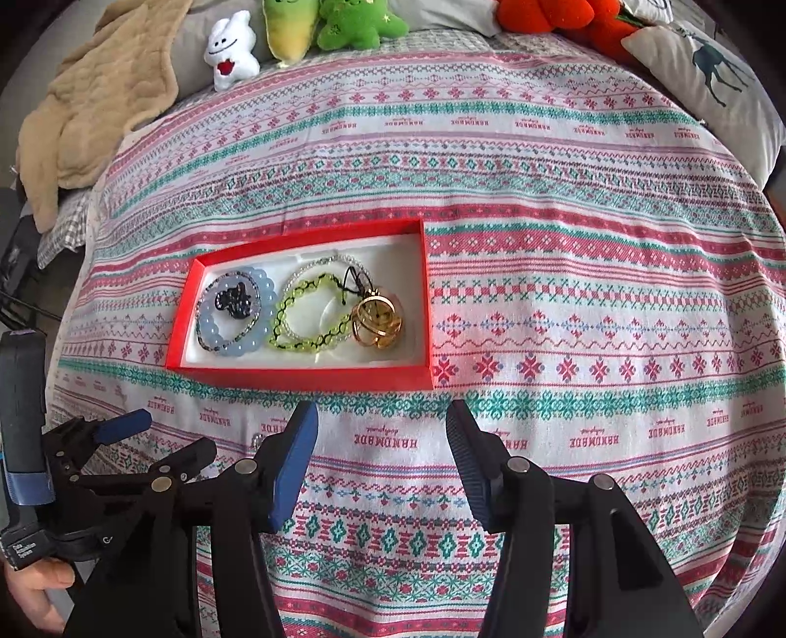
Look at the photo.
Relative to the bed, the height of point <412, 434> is zero centimetres.
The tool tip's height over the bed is six centimetres.
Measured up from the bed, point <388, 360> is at three centimetres.
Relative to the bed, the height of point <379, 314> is three centimetres.
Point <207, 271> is three centimetres above the bed.
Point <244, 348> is three centimetres above the bed.
